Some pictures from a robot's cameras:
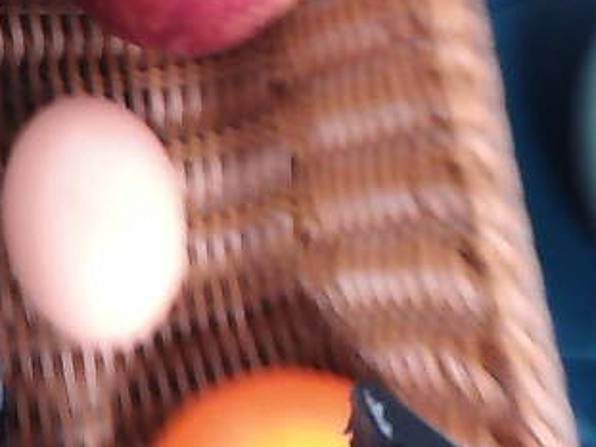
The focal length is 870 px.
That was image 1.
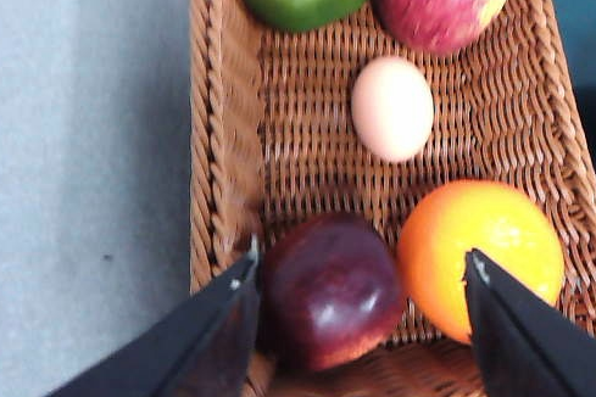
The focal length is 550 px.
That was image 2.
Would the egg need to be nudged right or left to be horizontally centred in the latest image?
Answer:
left
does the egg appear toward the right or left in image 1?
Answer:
left
